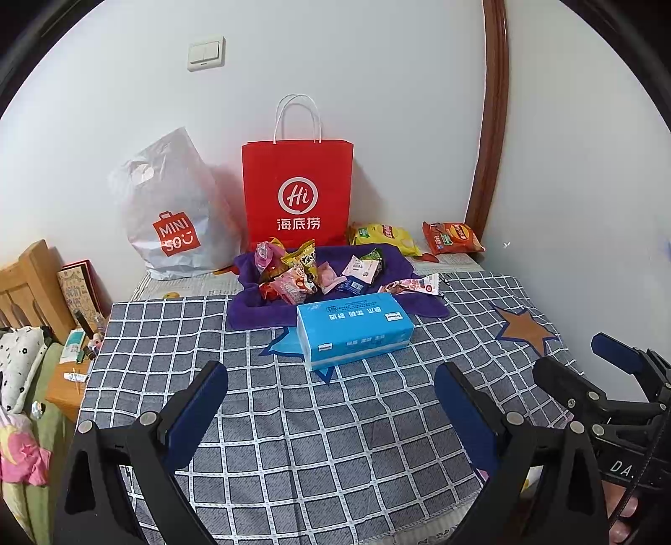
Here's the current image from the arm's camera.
the blue tissue pack at (355, 329) camera distance	34.4cm
deeper object, the red paper bag at (297, 193) vs the spot at pixel (331, 498)	the red paper bag at (297, 193)
distant one of the checked grey cloth at (293, 419), the grey plastic shopping bag at (176, 218)	the grey plastic shopping bag
camera-to-spot at pixel (539, 315) distance	48.3cm
